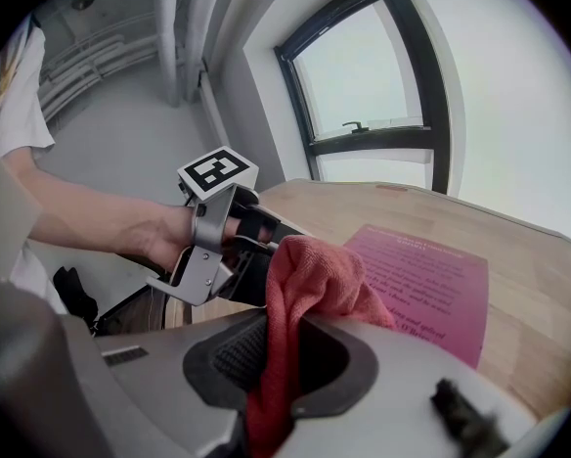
which one is more distant the spot at [160, 184] or the red cloth at [304, 274] Answer: the spot at [160, 184]
I need to know: is the spot at [310, 329] nearer the camera than the spot at [243, 119] is? Answer: yes
How far is the spot at [229, 145] from where the picture was taken? Answer: 136.7 cm
Length of the straight line joining the spot at [264, 161] and the red cloth at [304, 274]? Answer: 134.5 cm
How far do you reckon the spot at [310, 329] is from the spot at [243, 119]? Answer: 158.8 cm
What's farther from the viewpoint: the spot at [295, 230] or the spot at [264, 161]? Answer: the spot at [264, 161]
